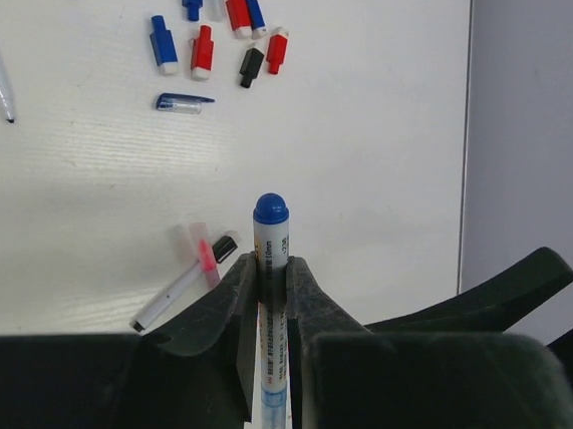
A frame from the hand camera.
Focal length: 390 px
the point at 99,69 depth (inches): 10.6
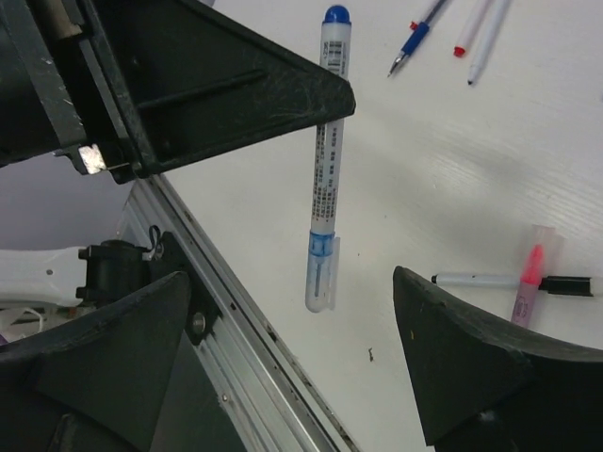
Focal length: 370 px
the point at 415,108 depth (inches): 13.3
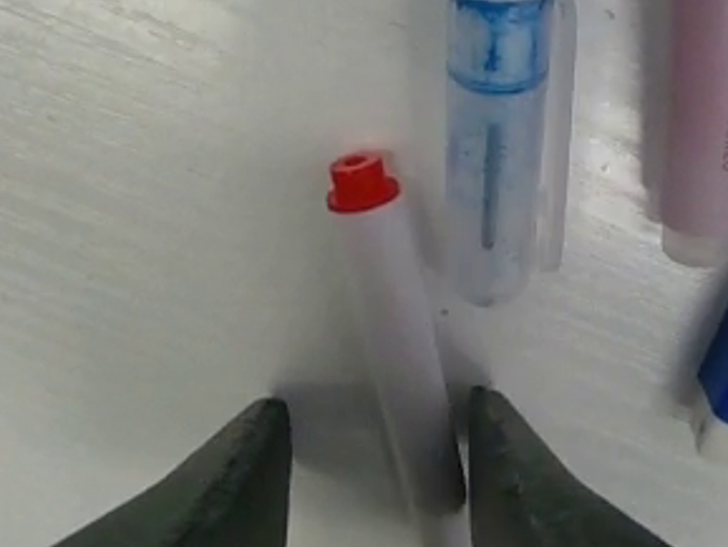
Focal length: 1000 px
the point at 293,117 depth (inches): 5.1
